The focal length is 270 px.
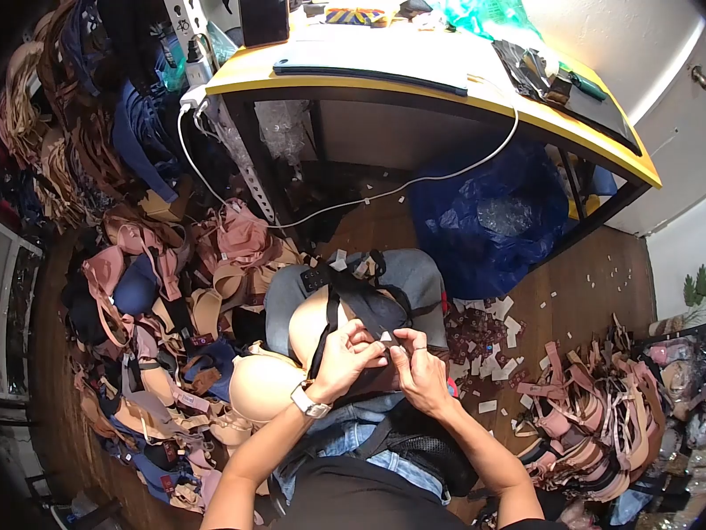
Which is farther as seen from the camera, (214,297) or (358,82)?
(214,297)

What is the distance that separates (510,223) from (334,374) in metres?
0.741

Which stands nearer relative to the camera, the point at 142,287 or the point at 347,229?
the point at 142,287

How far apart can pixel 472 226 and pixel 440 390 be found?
35.8 centimetres

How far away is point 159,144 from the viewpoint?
17.25 inches

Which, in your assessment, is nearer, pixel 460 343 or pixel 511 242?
pixel 511 242

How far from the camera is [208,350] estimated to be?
2.208 feet

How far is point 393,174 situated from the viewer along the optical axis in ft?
3.326

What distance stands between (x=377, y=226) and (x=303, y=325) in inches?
23.49

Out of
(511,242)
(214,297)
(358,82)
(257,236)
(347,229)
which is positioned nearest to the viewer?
(358,82)

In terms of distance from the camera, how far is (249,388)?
381mm

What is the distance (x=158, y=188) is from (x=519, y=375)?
4.094ft

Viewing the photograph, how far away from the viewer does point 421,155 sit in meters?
0.821

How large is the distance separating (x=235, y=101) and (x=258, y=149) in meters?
0.117

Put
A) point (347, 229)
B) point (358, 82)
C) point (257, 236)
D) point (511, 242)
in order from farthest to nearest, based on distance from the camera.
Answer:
point (347, 229), point (257, 236), point (511, 242), point (358, 82)

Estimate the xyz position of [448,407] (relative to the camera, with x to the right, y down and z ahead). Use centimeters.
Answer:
(12.7, 19.5, 31.6)

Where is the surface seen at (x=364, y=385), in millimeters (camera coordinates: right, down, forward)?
(17, 197, 412)

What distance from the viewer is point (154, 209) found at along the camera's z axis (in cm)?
61.0

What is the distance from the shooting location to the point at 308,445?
1.242ft

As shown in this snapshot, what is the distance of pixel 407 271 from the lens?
52.0 centimetres

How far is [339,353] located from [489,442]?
25.2 centimetres

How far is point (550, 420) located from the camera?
621 millimetres

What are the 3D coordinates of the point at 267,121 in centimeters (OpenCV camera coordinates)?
(-15.6, -25.6, 41.9)
